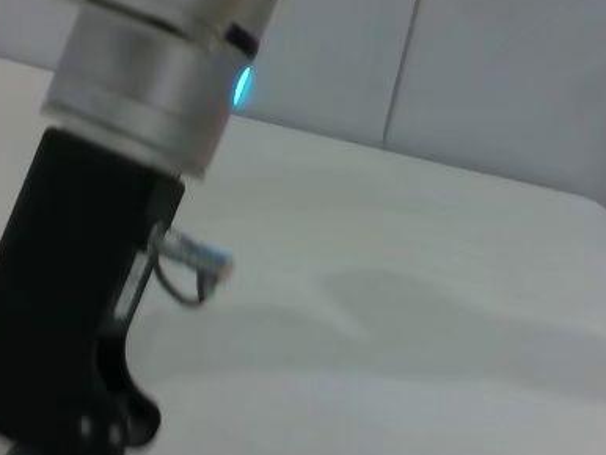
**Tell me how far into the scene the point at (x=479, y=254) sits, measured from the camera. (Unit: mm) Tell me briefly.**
Depth: 715 mm.

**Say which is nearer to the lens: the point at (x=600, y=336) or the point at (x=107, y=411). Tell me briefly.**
the point at (x=107, y=411)

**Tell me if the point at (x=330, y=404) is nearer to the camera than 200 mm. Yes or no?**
no

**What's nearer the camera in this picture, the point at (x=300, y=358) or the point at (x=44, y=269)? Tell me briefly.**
Looks like the point at (x=44, y=269).

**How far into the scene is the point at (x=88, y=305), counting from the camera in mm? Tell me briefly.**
304 mm or so.

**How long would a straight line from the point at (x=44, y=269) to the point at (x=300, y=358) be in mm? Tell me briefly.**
The distance is about 253 mm.

